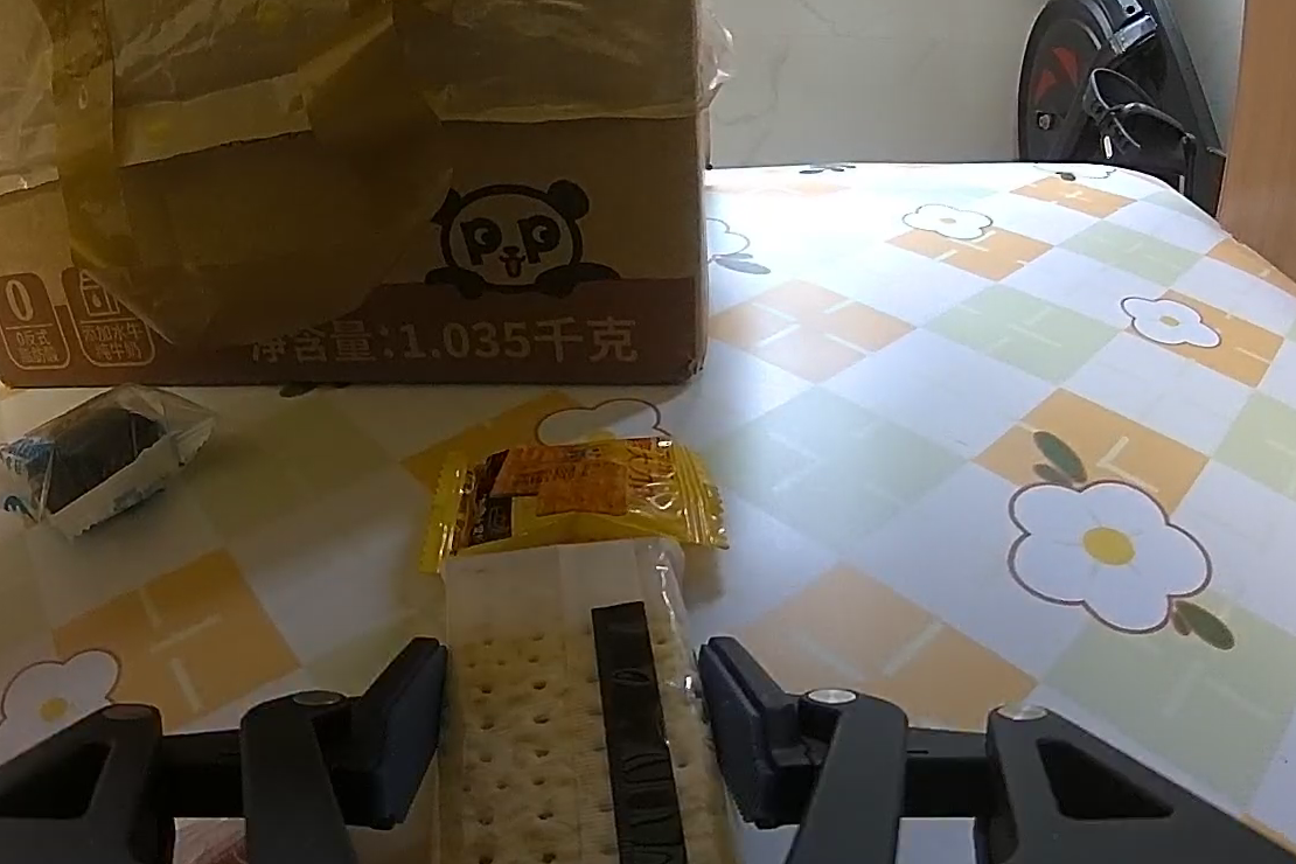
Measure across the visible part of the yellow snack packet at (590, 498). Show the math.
True size ≈ 6.9 cm
Endpoints: (430, 512), (716, 488)
Size in the image = √((716 - 430)² + (512 - 488)²) = 287 px
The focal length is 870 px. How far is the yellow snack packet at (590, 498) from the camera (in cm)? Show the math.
Distance from the camera = focal length × true size / size in the image = 870 × 6.9 / 287 = 20.9 cm
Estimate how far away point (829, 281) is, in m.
0.30
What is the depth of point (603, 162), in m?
0.22
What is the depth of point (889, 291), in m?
0.29
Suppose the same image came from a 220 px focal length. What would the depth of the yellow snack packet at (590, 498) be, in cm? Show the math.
Distance from the camera = focal length × true size / size in the image = 220 × 6.9 / 287 = 5.3 cm
